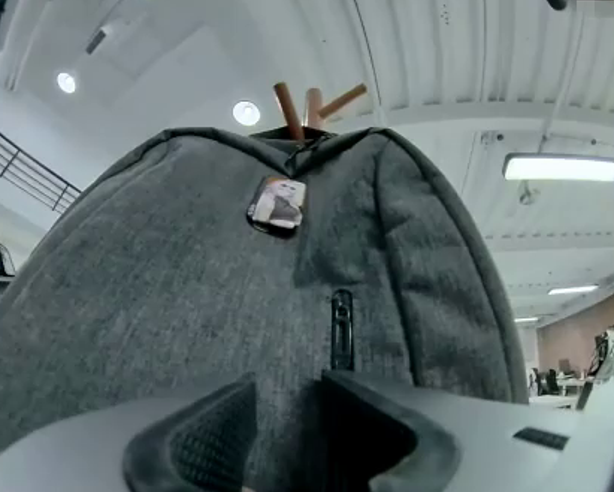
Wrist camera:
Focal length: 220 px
Seen from the camera, the spot at pixel (x=323, y=91) lies at a depth of one hundred forty-two centimetres.
Seen from the camera, the spot at pixel (x=422, y=127) lies at a depth of one hundred thirty-eight centimetres.
Seen from the camera, the spot at pixel (x=366, y=66) lies at a depth of one hundred twenty-three centimetres.
